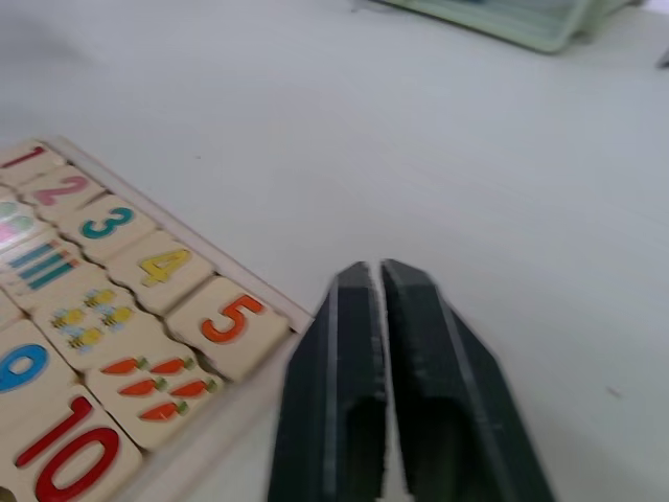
Quick one: point (x=41, y=267) or point (x=502, y=20), which is farther out from the camera? Point (x=502, y=20) is further away.
